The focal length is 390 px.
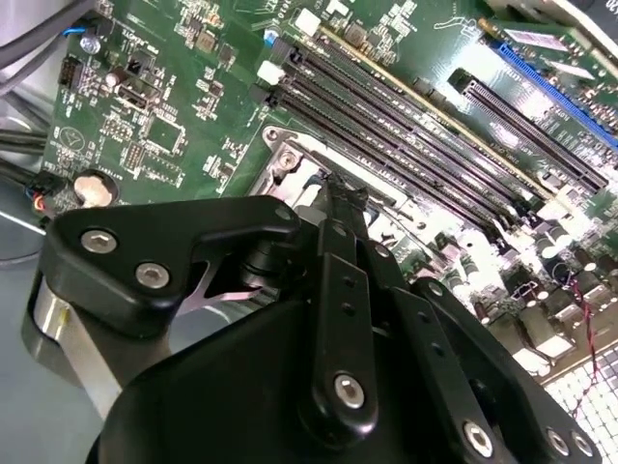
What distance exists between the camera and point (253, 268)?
10.6 centimetres

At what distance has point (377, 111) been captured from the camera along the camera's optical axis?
17.3 cm

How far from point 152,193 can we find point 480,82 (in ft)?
0.558

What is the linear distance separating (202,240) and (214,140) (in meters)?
0.113

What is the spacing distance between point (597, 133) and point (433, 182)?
0.240 ft

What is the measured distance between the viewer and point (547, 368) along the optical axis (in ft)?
0.743

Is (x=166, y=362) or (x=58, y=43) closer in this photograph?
(x=166, y=362)

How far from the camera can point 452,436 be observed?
0.062 meters

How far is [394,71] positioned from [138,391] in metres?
0.157

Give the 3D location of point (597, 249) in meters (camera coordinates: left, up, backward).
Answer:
(-0.163, -0.011, -0.213)

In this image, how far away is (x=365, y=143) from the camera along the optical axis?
18.2 cm

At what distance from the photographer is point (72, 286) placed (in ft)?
0.226

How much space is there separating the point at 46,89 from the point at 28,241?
0.272 ft

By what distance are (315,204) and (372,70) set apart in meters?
0.061

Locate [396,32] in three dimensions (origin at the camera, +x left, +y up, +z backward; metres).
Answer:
(-0.037, 0.082, -0.158)

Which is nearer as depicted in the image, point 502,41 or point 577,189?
point 502,41

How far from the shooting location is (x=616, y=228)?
20.5 centimetres

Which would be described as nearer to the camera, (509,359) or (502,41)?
(509,359)

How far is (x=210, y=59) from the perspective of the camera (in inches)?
6.61

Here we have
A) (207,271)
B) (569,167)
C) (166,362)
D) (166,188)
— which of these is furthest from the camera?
(166,188)

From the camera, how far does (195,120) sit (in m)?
0.184

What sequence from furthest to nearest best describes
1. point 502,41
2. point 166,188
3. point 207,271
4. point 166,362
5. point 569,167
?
point 166,188 → point 569,167 → point 502,41 → point 207,271 → point 166,362

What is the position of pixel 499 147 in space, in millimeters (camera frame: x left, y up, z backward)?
(-92, 40, -183)
